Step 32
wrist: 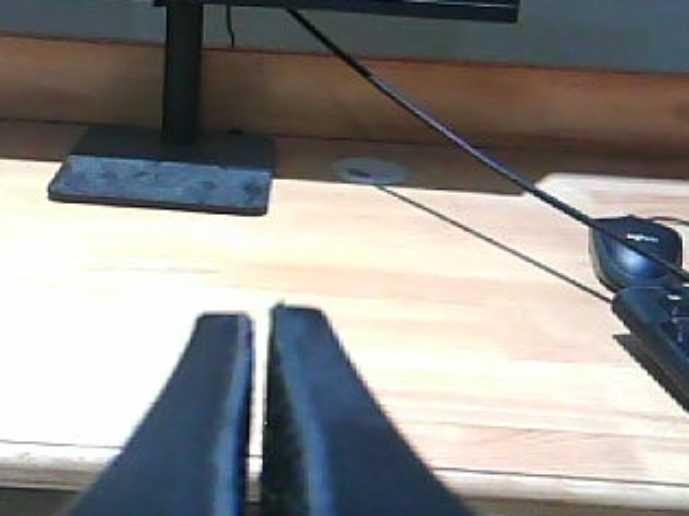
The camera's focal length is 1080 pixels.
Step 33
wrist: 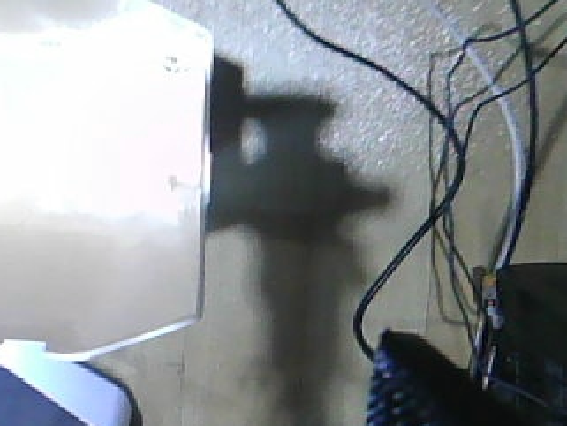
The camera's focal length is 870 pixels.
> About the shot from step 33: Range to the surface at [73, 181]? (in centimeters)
83.9 cm
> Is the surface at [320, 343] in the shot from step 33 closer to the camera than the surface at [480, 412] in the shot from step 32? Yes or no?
no
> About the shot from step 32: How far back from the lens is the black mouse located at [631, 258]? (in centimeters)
76.3 cm
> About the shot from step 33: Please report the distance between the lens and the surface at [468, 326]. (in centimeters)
95.3 cm
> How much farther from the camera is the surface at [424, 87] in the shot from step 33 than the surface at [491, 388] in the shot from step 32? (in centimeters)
30.2 cm
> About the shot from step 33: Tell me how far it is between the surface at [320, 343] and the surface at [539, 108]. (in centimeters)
33.4 cm
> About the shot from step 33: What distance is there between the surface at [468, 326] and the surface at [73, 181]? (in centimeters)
43.8 cm
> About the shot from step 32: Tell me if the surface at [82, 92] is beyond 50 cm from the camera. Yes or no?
yes
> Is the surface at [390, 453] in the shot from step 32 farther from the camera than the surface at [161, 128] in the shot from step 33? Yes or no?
no
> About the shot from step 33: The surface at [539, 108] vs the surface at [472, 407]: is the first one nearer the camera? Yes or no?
no
